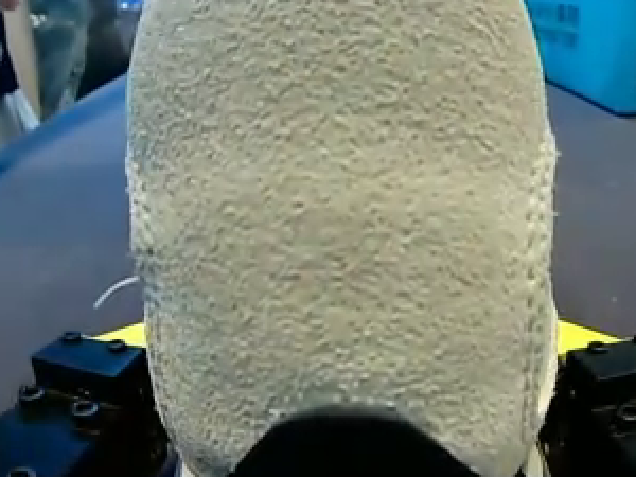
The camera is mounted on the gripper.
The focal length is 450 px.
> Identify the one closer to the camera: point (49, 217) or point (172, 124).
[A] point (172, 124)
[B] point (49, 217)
A
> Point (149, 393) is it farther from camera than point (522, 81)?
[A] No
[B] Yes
B
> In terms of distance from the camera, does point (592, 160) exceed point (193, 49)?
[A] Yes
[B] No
A
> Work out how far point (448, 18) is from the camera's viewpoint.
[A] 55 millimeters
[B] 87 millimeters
A
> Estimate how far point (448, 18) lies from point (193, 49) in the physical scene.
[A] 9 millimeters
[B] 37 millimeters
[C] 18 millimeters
B
